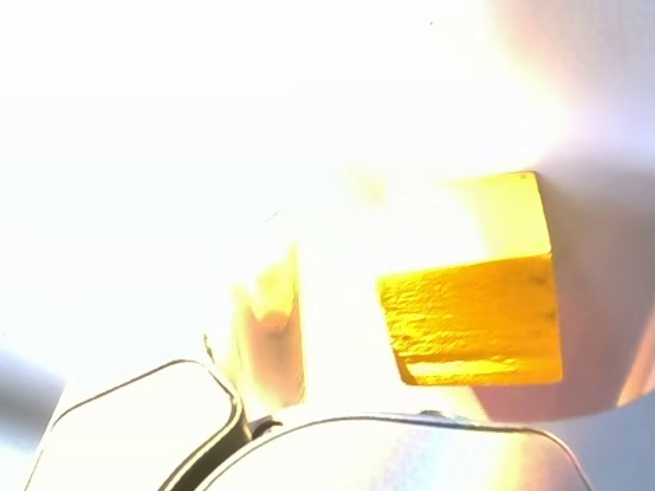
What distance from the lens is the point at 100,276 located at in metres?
0.211

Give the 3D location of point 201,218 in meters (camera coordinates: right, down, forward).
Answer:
(-0.043, -0.009, 0.184)

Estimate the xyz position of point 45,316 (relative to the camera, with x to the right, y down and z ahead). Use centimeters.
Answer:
(-12.6, 3.2, 23.3)

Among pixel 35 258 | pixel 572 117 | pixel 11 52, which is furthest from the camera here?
pixel 35 258

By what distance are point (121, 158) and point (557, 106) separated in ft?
0.434

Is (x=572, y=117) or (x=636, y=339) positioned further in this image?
(x=636, y=339)

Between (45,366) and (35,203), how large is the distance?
9.9 cm

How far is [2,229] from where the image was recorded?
20.8 cm

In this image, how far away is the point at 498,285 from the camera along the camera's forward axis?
5.10 inches

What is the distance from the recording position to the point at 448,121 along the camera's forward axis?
14.7cm

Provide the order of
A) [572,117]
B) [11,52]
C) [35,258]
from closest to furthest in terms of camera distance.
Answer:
[572,117], [11,52], [35,258]

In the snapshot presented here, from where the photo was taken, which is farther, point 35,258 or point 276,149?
point 35,258

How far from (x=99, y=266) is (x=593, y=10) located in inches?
7.17

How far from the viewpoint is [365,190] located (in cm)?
16.4

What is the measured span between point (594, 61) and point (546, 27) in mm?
14

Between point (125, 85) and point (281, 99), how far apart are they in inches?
1.95

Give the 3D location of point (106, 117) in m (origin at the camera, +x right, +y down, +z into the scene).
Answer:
(-0.071, -0.041, 0.168)

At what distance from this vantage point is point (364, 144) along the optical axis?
0.156 m

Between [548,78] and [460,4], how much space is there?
0.029 m

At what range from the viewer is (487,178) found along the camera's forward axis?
0.503ft

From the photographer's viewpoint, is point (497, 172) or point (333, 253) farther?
point (333, 253)

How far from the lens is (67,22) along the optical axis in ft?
0.502

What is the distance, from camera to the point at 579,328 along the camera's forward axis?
17.6 centimetres
